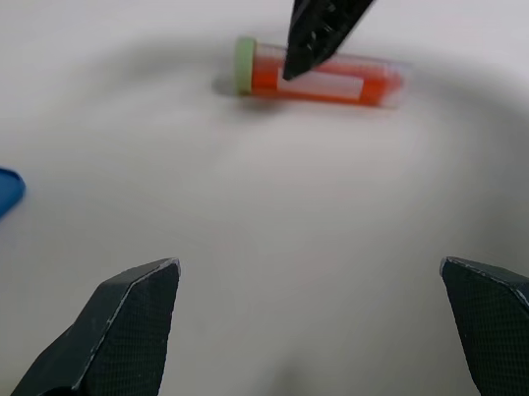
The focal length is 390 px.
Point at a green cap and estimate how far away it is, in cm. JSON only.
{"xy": [245, 46], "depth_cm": 24.7}
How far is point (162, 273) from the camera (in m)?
0.089
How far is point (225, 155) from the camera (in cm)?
21.4
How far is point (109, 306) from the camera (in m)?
0.068
